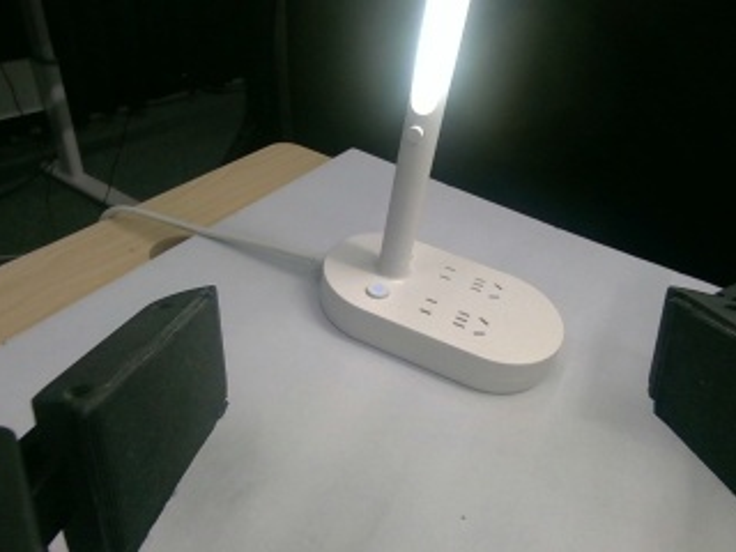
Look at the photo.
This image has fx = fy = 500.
Question: Which is nearer in depth, point column 629, row 330 or point column 93, row 203?
Answer: Point column 629, row 330.

Question: Can you see whether point column 447, row 405 or point column 86, row 54 is farther from the camera?
Answer: Point column 86, row 54.

Question: the camera and point column 426, row 300 less than 56 cm apart? True or false?
Answer: True.

